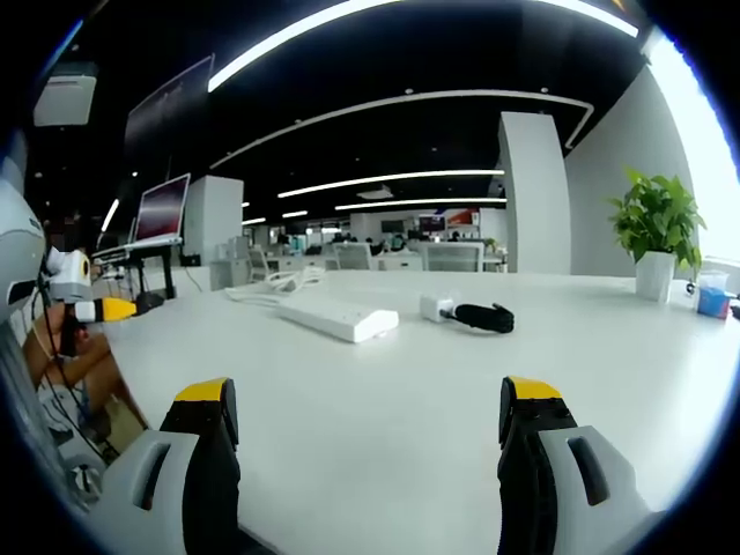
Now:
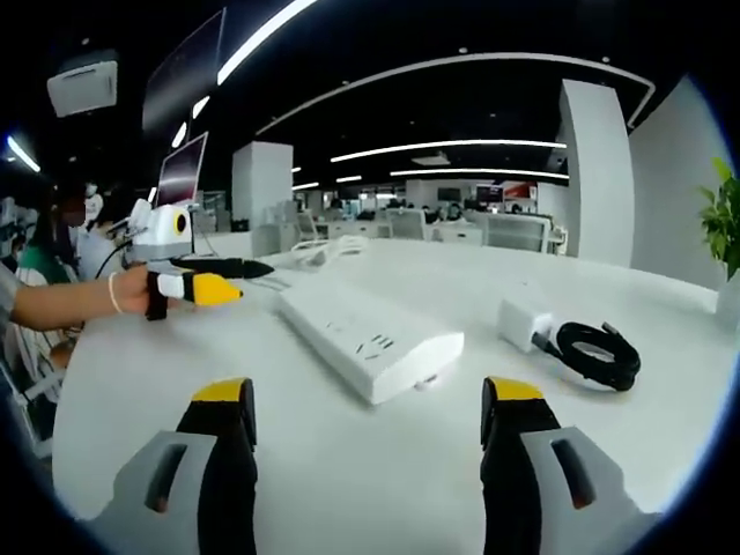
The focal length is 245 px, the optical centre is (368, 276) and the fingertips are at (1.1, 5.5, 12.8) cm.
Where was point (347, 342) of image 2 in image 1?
[335, 319]
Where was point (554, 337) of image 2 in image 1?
[454, 311]
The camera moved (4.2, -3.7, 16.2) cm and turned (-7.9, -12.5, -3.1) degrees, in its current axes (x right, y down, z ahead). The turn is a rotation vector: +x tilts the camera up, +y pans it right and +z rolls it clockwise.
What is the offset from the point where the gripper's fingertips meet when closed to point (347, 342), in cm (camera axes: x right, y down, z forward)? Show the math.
Same point in image 1: (335, 319)
Lens distortion: small
Without the rotation = (335, 319) rotated by (7.9, 12.5, 3.1) degrees = (388, 284)
Parallax in y = 284 - 342 = -58 px
Pixels from centre = 284 - 276 = 8 px
Depth = (focal length × move down - pixels from centre × move ahead) / parallax = (245 × (-3.7) - 8 × 16.2) / (-58) = (-906.5 - 129.6) / (-58) = -1036.1 / (-58) = 17.9 cm
Right of the camera ≈ -1.6 cm
Down from the camera ≈ 5.0 cm
From the fingertips = (right, down, depth) - fingertips = (-1.6, 5.0, 17.9) - (1.1, 5.5, 12.8) = (-2.7, -0.5, 5.1) cm
If I closed now, would that point be between the fingertips? no
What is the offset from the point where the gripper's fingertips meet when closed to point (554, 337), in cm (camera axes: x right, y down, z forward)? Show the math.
Same point in image 1: (454, 311)
Lens distortion: too large to triangulate
Depth by eye ≈ 17.4 cm
Right of the camera ≈ 17.3 cm
Down from the camera ≈ 5.7 cm
From the fingertips = (right, down, depth) - fingertips = (17.3, 5.7, 17.4) - (1.1, 5.5, 12.8) = (16.2, 0.2, 4.6) cm
If I closed now, would that point be between the fingertips? no
